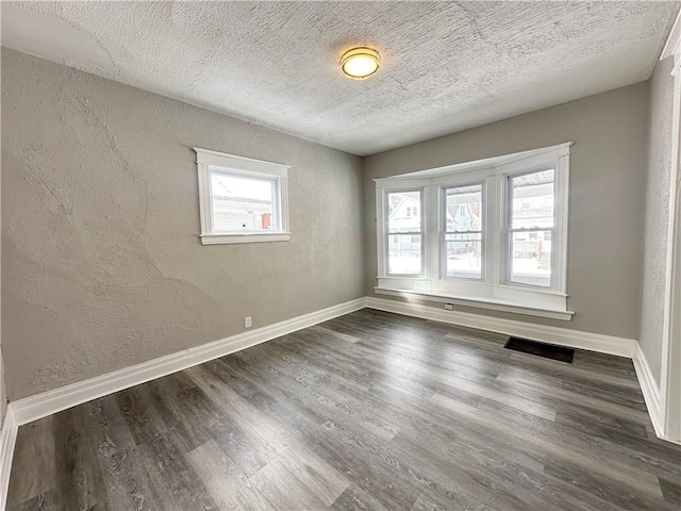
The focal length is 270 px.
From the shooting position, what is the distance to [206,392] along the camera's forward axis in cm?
231

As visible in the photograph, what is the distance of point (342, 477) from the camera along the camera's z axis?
1467mm

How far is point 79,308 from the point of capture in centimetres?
219

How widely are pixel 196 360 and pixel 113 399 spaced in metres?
0.70

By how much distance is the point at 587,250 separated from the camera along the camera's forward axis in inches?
114

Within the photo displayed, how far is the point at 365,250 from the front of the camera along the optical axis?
16.2ft

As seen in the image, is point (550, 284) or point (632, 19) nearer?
point (632, 19)

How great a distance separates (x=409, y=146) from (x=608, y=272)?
286cm

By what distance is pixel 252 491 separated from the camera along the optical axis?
1406 mm

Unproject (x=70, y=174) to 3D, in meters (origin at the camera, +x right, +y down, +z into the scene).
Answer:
(-2.09, -0.63, 2.13)

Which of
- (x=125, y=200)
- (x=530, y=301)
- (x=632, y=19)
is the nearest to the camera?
(x=632, y=19)

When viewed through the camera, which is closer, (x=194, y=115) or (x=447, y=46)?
(x=447, y=46)

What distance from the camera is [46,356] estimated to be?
2068 mm

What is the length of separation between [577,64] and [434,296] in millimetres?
2899

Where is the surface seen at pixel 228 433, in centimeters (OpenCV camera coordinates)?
(-74, 118, 182)

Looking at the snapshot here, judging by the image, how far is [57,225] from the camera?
2.09m

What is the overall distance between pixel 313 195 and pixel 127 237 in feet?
7.54

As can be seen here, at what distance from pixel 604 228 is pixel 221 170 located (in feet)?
13.4

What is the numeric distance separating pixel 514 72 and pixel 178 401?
3.88m

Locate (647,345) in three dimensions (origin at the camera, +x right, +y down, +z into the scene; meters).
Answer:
(2.56, 0.75, 2.29)

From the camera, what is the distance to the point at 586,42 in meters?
1.97

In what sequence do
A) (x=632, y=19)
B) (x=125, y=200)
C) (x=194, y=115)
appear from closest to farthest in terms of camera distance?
(x=632, y=19) < (x=125, y=200) < (x=194, y=115)

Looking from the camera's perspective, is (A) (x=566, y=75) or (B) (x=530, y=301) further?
(B) (x=530, y=301)
